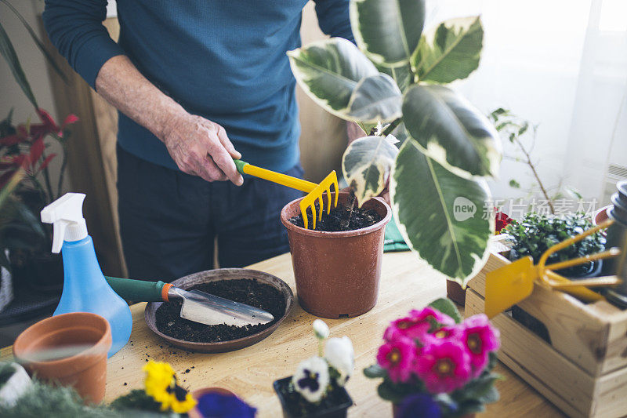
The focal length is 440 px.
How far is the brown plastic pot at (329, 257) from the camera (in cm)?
83.7
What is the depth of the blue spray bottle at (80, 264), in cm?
73.3
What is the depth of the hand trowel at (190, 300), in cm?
82.9
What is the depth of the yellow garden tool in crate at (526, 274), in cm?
62.1
